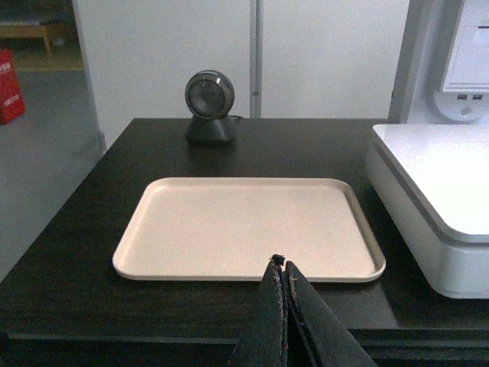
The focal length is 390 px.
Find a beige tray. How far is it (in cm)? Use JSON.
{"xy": [193, 228], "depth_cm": 50.0}
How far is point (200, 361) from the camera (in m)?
0.377
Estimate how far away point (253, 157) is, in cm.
69.0
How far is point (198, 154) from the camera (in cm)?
70.2
